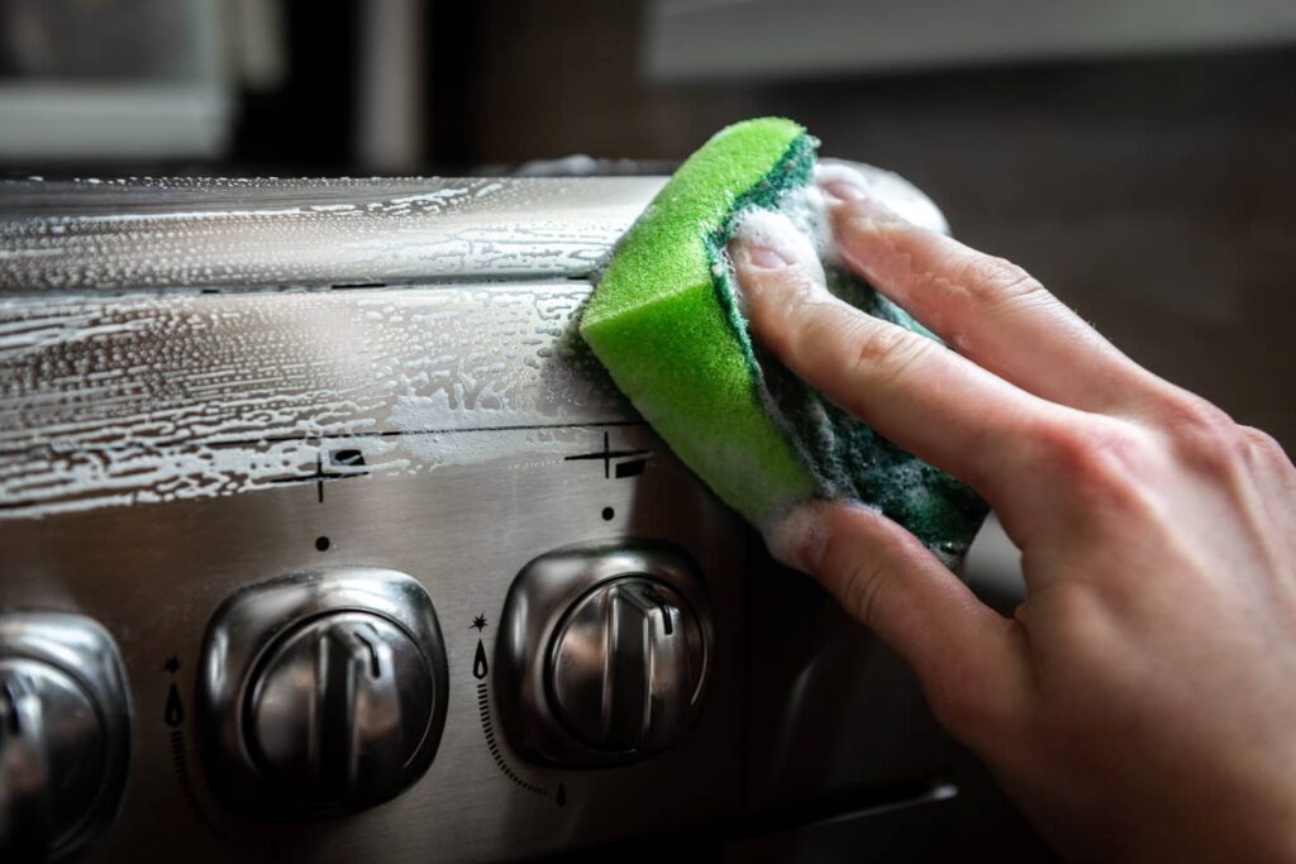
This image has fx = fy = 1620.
In camera coordinates, the green sponge has a depth of 0.334 metres.
The camera sees the metal knob dial seen at (322, 692) at a depth of 0.312 metres.
The distance from the camera to the point at (1077, 347) is 0.337 metres.
